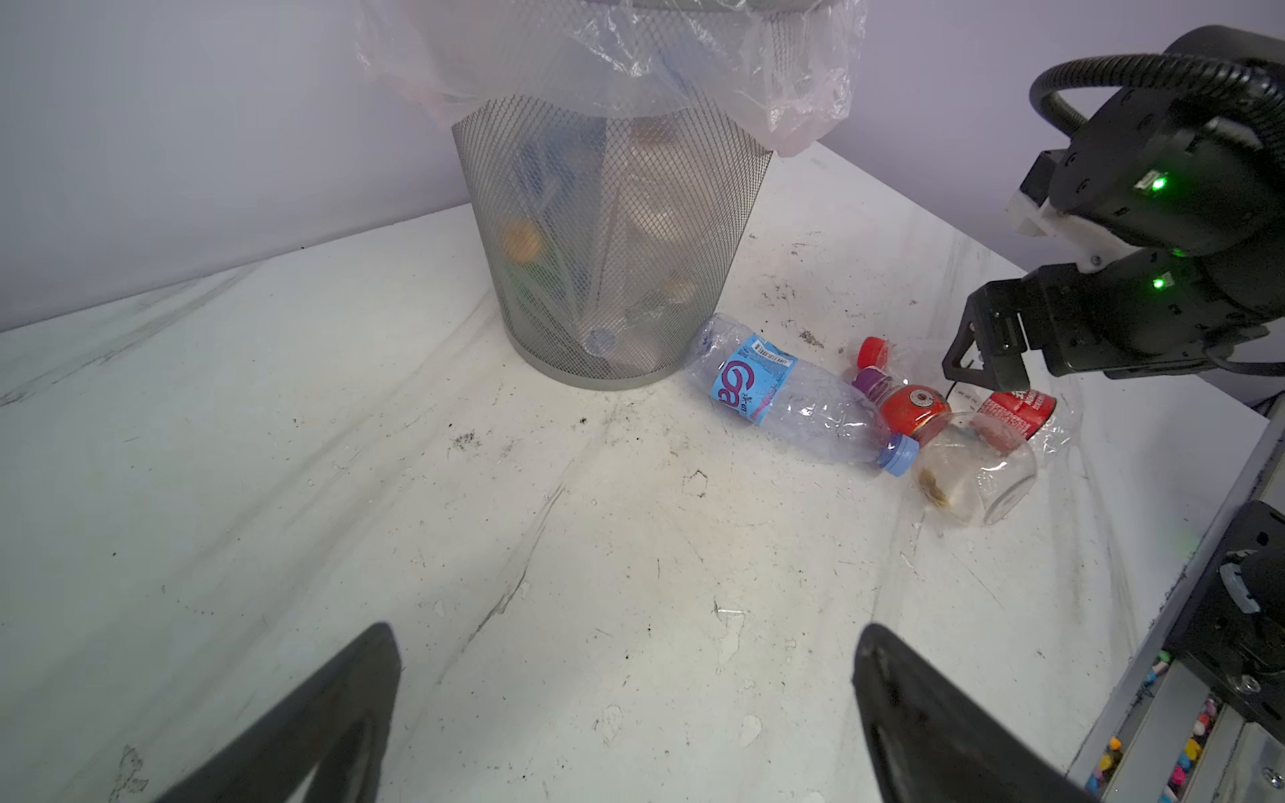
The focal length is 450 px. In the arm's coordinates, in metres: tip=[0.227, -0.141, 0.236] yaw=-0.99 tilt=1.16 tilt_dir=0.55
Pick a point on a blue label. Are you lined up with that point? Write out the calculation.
Blue label: at (756, 372)
Going straight down, the gripper lands at: (598, 749)
Error right in the image ≈ 0.119 m
Error up in the image ≈ 0.231 m
Image right, in the arm's axes = (cos(yaw), sin(yaw)) = (cos(-0.99), sin(-0.99)) = (0.549, -0.836)
Image up, in the arm's axes = (-sin(yaw), cos(yaw)) = (0.836, 0.549)
Move = error right × image right + error up × image up = 0.119 × (0.549, -0.836) + 0.231 × (0.836, 0.549) = (0.258, 0.027) m
New position = tip + move = (0.227, -0.141) + (0.258, 0.027) = (0.485, -0.114) m
Length of the move = √(0.258² + 0.027²) = 0.259 m
Lined up (within 0.02 m)? 0.259 ≥ 0.02, so no
